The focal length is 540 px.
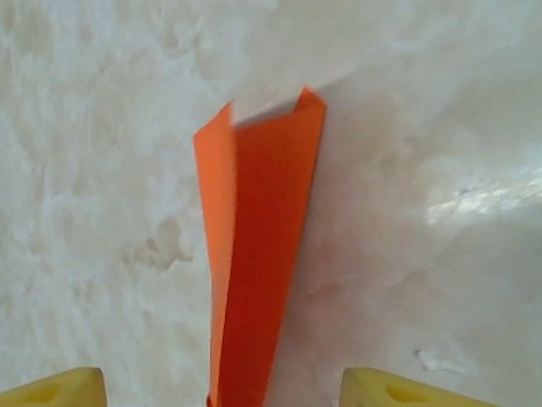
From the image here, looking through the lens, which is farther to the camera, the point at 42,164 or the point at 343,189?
the point at 42,164

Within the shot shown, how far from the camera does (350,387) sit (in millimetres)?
90

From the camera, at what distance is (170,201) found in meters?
0.286

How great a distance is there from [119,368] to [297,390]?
0.178 m

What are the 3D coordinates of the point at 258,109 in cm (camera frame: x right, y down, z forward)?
(-0.6, -4.0, 22.5)

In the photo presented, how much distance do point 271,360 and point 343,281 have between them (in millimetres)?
51

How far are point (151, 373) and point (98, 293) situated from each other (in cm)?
7.7

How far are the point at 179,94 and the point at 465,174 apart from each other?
0.151 metres

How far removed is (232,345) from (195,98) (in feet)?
0.382

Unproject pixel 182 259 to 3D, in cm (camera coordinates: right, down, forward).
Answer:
(-4.8, 3.0, 28.5)

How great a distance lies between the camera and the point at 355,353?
0.207 metres

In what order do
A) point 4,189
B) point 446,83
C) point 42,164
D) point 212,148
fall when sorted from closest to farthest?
point 446,83 < point 212,148 < point 42,164 < point 4,189

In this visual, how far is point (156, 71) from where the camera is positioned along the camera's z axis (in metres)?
0.277

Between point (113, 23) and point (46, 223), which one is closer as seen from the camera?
point (113, 23)

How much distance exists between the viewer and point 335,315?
0.213 m

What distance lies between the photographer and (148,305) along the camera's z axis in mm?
321

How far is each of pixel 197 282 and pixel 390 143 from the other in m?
0.139

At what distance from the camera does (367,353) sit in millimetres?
204

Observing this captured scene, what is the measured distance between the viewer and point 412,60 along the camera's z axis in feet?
0.563

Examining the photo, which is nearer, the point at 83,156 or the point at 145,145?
the point at 145,145

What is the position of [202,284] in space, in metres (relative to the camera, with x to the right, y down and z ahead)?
(-0.036, 0.042, 0.275)

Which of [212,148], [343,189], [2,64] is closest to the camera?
[343,189]

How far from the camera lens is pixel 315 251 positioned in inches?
8.46
